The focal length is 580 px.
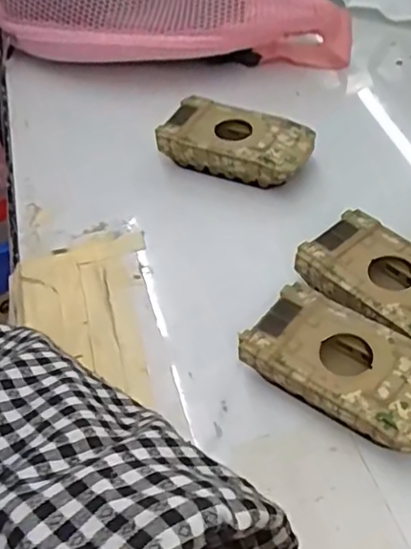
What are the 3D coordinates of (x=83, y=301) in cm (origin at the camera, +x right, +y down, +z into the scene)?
(-6.8, 1.6, 32.9)

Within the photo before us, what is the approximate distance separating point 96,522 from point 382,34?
1.570 ft

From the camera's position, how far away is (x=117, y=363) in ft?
0.984

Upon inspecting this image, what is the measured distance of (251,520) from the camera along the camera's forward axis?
0.154 m

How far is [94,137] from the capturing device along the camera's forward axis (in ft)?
1.494

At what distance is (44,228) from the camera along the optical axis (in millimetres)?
375

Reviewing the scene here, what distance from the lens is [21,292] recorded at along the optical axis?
34.3cm

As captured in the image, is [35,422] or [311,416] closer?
[35,422]

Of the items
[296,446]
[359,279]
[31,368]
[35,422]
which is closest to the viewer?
[35,422]

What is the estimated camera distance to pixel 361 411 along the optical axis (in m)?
0.243

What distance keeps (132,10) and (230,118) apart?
0.465 feet

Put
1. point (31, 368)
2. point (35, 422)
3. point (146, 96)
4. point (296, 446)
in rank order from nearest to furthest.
point (35, 422), point (31, 368), point (296, 446), point (146, 96)

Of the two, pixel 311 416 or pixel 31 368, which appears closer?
pixel 31 368

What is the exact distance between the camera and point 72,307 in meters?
0.326

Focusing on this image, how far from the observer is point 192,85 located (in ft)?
1.515

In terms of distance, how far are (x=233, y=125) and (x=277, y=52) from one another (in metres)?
0.119

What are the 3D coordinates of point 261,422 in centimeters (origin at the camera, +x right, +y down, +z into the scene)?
(2.7, 7.1, 27.2)

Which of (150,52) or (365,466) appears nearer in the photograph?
(365,466)

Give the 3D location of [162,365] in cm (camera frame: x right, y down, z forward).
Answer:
(-2.2, 4.7, 29.9)

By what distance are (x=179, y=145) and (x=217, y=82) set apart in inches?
4.62

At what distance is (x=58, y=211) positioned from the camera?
1.255 ft

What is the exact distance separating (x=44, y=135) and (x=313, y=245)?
24.1cm

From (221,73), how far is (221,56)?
1.3cm
